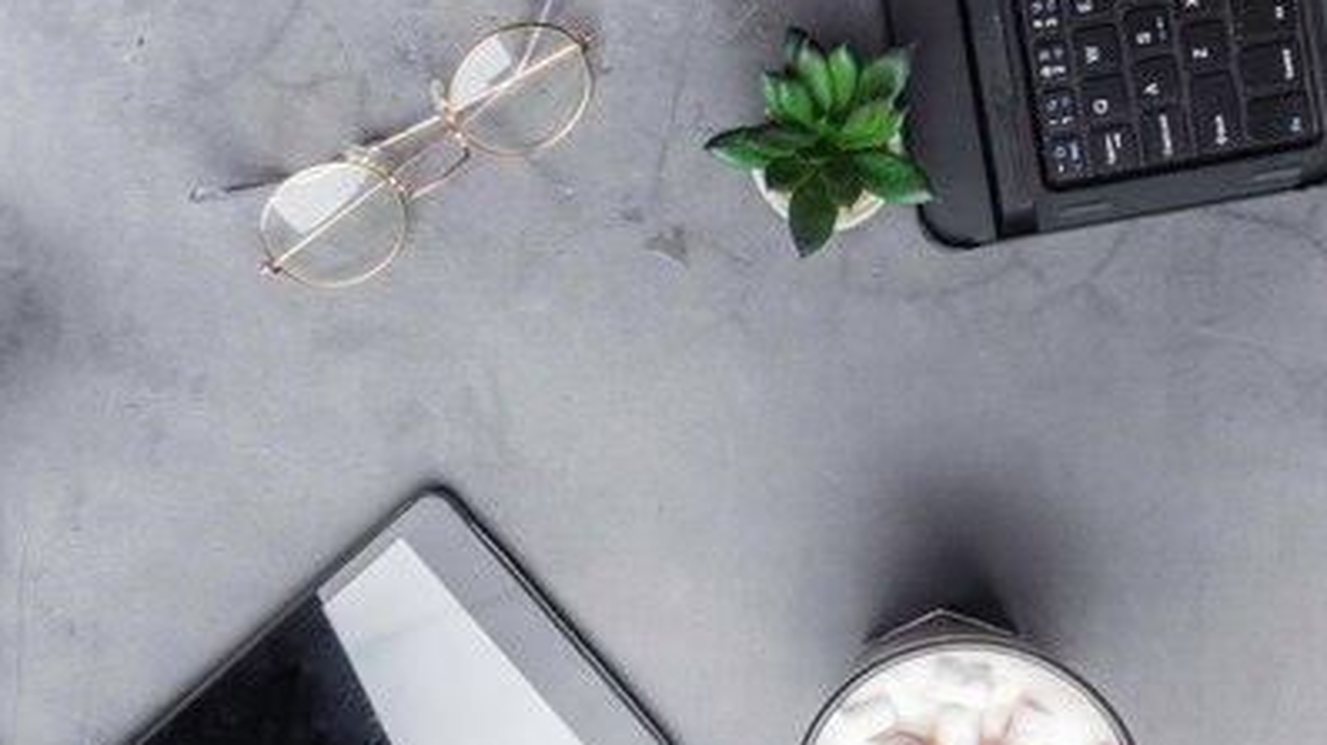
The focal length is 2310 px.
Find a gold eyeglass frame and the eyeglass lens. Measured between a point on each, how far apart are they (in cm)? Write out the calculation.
Gold eyeglass frame: at (439, 138), depth: about 78.0 cm
Eyeglass lens: at (332, 225), depth: about 77.5 cm
Difference in the image plane: about 4.7 cm
Depth difference = 78.0 - 77.5 = 0.5 cm
Straight-line distance = sqrt(difference in the image plane^2 + depth difference^2) = sqrt(4.7^2 + 0.5^2) = 4.7 cm
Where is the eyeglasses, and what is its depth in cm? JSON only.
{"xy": [422, 152], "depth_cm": 78.1}
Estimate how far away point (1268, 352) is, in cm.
76.0
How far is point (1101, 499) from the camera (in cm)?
76.5
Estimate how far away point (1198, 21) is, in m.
0.72
